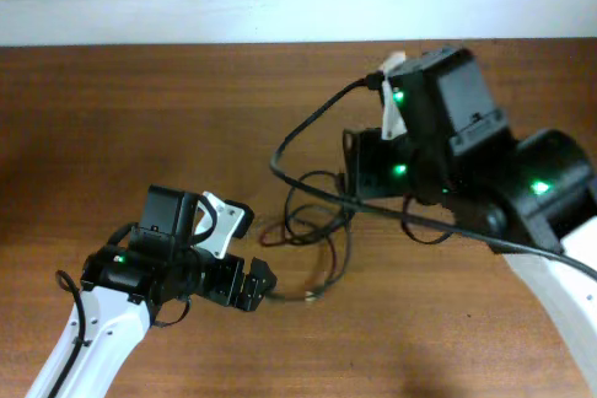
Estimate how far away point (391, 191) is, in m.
0.531
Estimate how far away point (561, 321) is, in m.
0.398
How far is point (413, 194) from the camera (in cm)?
49.5
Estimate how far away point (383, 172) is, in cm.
51.9
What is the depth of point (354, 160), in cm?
52.1
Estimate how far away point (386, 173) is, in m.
0.516
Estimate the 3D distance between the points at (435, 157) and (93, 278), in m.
0.335
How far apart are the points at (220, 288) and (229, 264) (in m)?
0.032
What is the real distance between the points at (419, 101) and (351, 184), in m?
0.128
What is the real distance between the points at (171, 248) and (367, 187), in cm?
22.4
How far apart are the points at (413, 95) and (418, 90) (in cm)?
0.6
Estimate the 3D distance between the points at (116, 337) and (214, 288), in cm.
21.1
